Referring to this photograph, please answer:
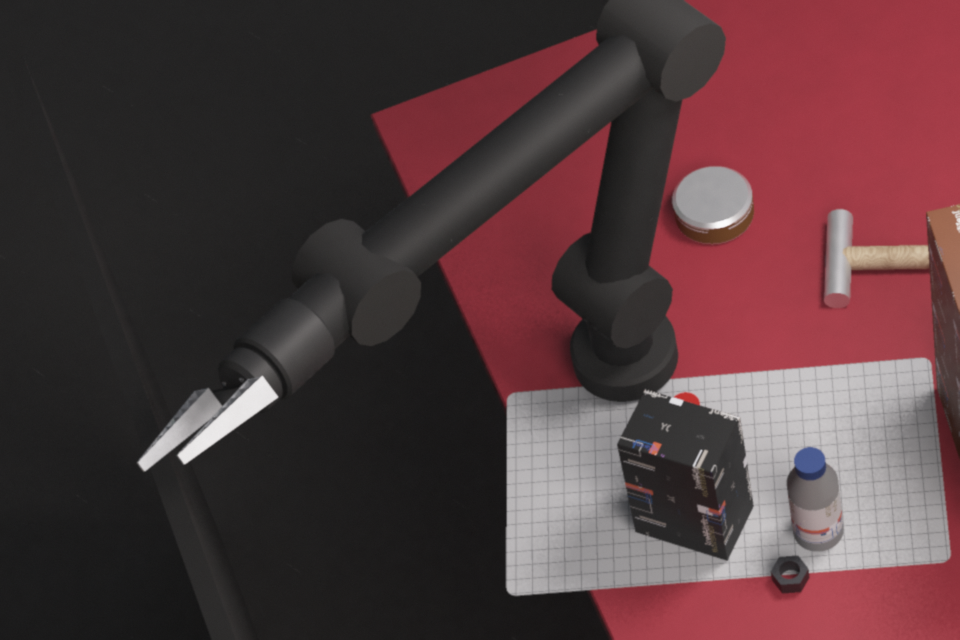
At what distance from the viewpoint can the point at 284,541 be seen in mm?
3871

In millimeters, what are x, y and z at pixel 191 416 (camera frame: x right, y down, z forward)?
(-264, 88, 2775)

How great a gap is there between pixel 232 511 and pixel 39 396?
34.9cm

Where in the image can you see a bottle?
[814,501]

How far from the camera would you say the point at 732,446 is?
2.89 metres

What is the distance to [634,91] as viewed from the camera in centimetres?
283.6

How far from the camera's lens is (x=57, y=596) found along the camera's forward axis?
387.4cm

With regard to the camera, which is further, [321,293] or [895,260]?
[895,260]

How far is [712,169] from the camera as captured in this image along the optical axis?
3238 millimetres

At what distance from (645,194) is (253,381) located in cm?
46.0

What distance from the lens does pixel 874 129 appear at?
328.2 cm

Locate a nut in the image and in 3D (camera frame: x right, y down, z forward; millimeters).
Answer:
(786, 566), at (299, 241, 2959)

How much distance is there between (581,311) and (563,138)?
265mm

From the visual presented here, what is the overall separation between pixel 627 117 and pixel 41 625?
1.32 meters

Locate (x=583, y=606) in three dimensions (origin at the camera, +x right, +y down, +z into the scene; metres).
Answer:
(0.128, 0.354, 3.743)

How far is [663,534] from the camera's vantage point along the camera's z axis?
3.00 metres

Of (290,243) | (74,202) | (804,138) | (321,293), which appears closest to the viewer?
(321,293)

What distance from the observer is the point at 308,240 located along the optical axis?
2.83m
